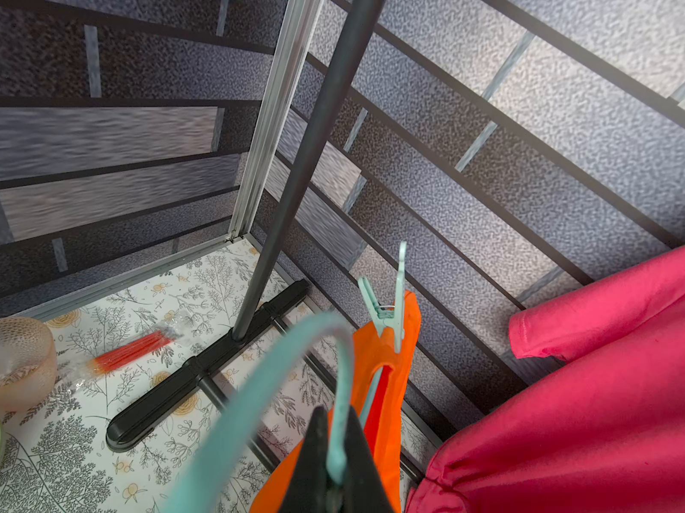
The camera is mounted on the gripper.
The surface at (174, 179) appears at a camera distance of 48.6cm.
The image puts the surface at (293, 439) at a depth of 45.6cm.
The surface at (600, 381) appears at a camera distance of 32.5cm.
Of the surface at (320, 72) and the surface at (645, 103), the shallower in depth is the surface at (645, 103).
